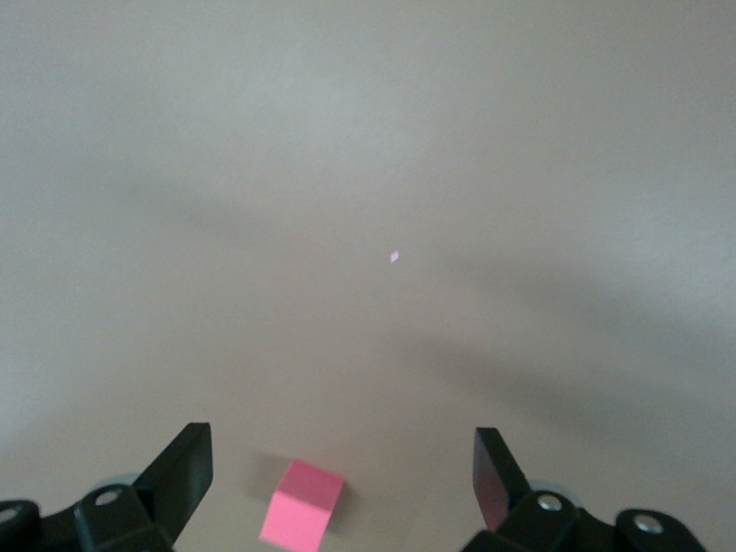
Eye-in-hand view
> What planar move lines the claw up with the pink block, no forward motion?
[A] 56 mm left and 178 mm down
[B] 56 mm right and 178 mm down
[C] 56 mm right and 178 mm up
[D] 56 mm left and 178 mm up
A
> What's the distance from my viewpoint to the pink block?
[A] 237 mm
[B] 868 mm
[C] 454 mm
[D] 124 mm
C
